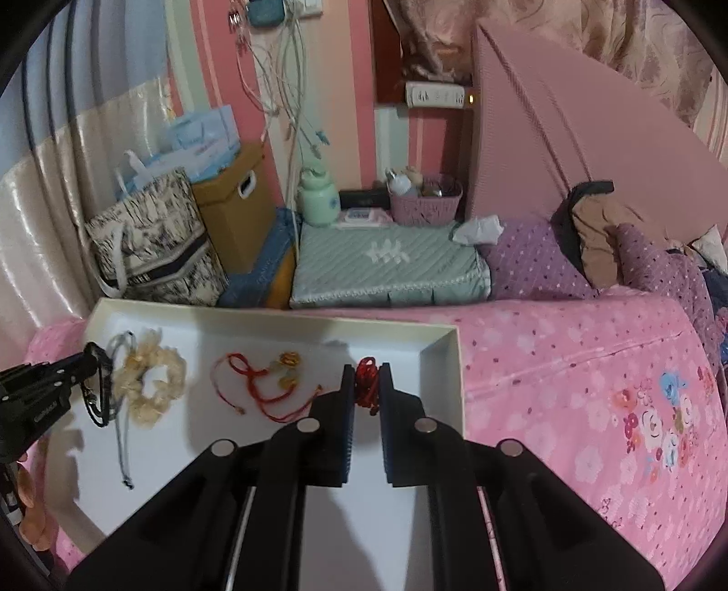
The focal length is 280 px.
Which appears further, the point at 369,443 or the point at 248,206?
the point at 248,206

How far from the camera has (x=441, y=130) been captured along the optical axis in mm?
640

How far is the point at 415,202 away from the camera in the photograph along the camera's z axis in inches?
26.85

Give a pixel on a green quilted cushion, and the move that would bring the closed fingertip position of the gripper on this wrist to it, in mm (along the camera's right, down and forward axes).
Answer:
[386, 264], offset (50, -116, 525)

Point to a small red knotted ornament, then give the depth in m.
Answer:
(366,386), 0.114 m

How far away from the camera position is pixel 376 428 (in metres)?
0.157

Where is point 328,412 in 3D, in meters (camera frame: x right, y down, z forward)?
(-0.012, 0.036, 0.084)

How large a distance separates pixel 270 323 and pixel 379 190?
2.259ft

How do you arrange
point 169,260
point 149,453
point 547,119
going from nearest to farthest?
point 149,453 < point 169,260 < point 547,119

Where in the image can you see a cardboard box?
(236,205)

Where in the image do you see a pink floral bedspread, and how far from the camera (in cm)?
[591, 364], 15.9 cm

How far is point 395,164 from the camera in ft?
2.392

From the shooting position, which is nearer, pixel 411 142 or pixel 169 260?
pixel 169 260

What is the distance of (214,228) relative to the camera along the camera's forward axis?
0.542 meters

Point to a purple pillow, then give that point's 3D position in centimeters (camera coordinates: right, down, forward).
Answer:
[537,264], at (39.6, -7.8, 55.3)

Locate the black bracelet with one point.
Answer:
[98, 391]

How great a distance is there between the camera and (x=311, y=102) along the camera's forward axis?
22.59 inches

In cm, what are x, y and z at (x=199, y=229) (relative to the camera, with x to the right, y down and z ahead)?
(-32.7, -13.7, 47.4)

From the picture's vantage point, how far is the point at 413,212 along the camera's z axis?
0.704 meters

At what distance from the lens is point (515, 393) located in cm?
15.9

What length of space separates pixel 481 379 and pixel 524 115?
2.092ft

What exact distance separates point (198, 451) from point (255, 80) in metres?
0.767

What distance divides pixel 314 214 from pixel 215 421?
655 mm
